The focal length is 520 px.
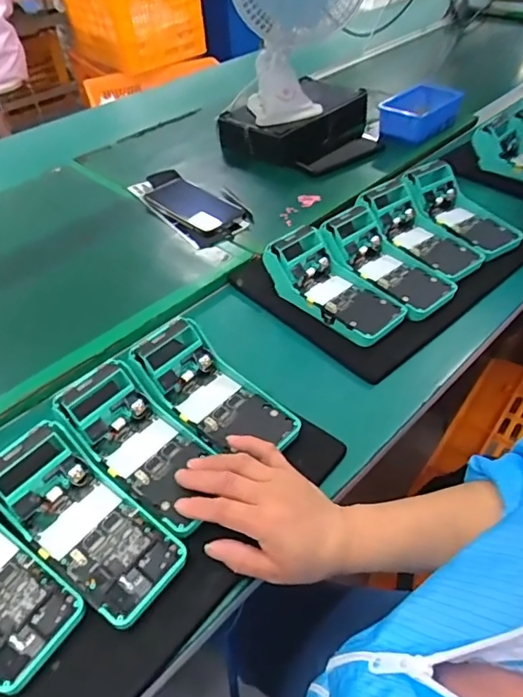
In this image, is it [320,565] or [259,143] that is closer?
[320,565]

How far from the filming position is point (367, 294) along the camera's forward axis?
2.011 feet

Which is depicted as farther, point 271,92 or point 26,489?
point 271,92

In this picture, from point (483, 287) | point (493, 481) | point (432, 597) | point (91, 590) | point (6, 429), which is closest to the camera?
point (432, 597)

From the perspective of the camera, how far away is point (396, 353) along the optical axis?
56.0 cm

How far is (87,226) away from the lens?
749 millimetres

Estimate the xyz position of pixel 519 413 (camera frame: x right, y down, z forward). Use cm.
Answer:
(41.9, 10.6, 84.0)

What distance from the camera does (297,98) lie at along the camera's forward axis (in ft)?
2.877

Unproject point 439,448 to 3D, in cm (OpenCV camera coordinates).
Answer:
(27.1, 15.2, 78.8)

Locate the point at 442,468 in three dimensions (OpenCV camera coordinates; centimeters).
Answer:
(26.8, 17.8, 76.3)

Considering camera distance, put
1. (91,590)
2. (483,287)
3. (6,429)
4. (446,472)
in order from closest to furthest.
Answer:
1. (91,590)
2. (6,429)
3. (483,287)
4. (446,472)

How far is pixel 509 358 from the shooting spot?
35.91 inches

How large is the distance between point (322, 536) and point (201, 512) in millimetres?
96

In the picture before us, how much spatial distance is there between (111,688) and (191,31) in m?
2.476

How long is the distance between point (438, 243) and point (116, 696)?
58.6 centimetres

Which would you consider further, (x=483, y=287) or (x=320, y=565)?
(x=483, y=287)

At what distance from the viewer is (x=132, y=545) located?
41.5 cm

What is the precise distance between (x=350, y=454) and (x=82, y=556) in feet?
0.803

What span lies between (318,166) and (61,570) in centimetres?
79.4

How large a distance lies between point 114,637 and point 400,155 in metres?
0.804

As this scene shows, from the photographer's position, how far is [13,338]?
2.399 feet

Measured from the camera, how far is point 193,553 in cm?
40.5

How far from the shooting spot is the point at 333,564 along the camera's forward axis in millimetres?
398
